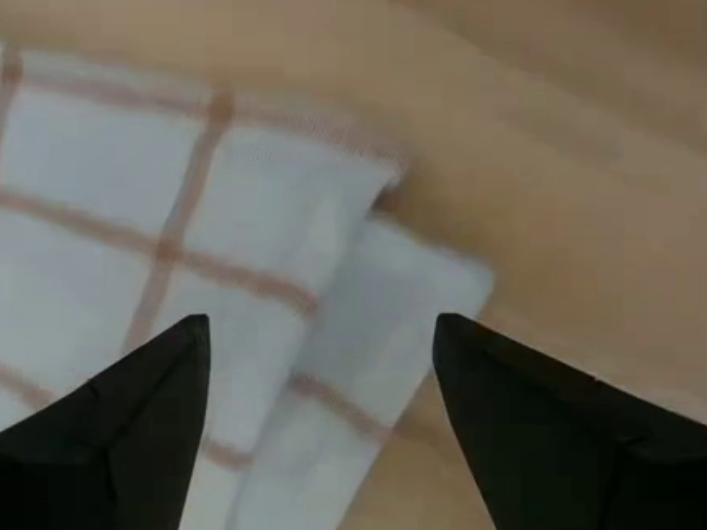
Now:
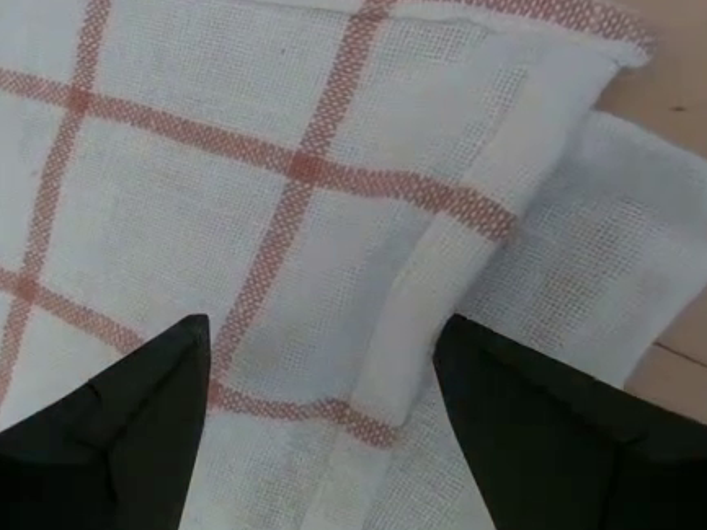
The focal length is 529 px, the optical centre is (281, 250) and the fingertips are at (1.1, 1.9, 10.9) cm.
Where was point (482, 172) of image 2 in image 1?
[297, 260]
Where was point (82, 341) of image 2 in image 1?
out of view
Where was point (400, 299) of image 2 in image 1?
[246, 357]
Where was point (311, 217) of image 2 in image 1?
[172, 291]
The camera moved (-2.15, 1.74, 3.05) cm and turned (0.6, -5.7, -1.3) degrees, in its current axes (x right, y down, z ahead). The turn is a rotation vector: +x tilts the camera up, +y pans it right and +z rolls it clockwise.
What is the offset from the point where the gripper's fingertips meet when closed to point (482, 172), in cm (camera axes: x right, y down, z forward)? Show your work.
Same point in image 1: (297, 260)
Lens distortion: small
Without the rotation = (297, 260) rotated by (-0.6, 5.7, 1.3) degrees = (350, 267)
Parallax in x = 350 - 482 = -132 px
Pixels from centre = 350 - 281 = 69 px
Depth = (focal length × move right - pixels from centre × move ahead) / parallax = (529 × (-2.15) - 69 × 3.05) / (-132) = (-1137.35 - 210.45) / (-132) = -1347.8 / (-132) = 10.2 cm
Right of the camera = (x - centre x) × depth / focal length = (482 - 281) × 10.2 / 529 = 3.9 cm
Down from the camera = (y - centre y) × depth / focal length = (172 - 250) × 10.2 / 529 = -1.5 cm
From the fingertips = (right, down, depth) - fingertips = (3.9, -1.5, 10.2) - (1.1, 1.9, 10.9) = (2.8, -3.4, -0.7) cm
Would the fingertips close on that exact spot? no
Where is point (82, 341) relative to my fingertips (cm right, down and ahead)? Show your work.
Same point in image 1: out of view, so can't triangulate
Depth ≈ 14.4 cm
Right of the camera = (x - centre x) × depth / focal length = (82 - 281) × 14.4 / 529 = -5.4 cm
Down from the camera = (y - centre y) × depth / focal length = (341 - 250) × 14.4 / 529 = 2.5 cm
From the fingertips = (right, down, depth) - fingertips = (-5.4, 2.5, 14.4) - (1.1, 1.9, 10.9) = (-6.5, 0.6, 3.5) cm
Would the fingertips close on that exact spot? no
